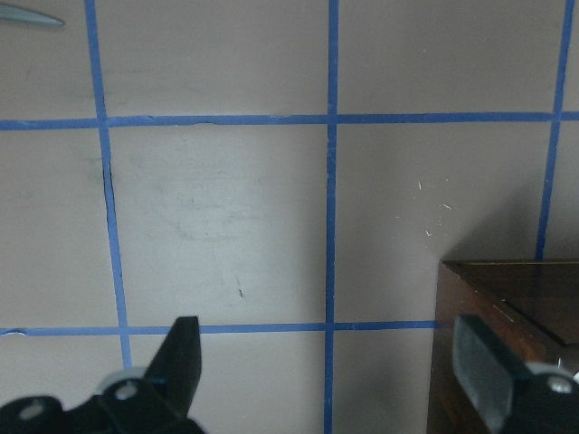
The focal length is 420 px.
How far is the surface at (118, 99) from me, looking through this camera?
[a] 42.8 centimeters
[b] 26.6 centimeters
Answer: [a] 42.8 centimeters
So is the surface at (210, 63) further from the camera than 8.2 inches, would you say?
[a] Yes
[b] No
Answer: [a] Yes
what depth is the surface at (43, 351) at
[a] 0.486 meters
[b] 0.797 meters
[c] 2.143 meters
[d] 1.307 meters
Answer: [a] 0.486 meters
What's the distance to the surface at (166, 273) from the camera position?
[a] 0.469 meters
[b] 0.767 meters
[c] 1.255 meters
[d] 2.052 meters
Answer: [a] 0.469 meters
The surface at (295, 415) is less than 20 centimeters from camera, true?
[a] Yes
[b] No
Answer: [b] No
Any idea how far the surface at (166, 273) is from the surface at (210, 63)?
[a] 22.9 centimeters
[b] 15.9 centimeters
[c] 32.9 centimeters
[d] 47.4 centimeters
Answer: [a] 22.9 centimeters
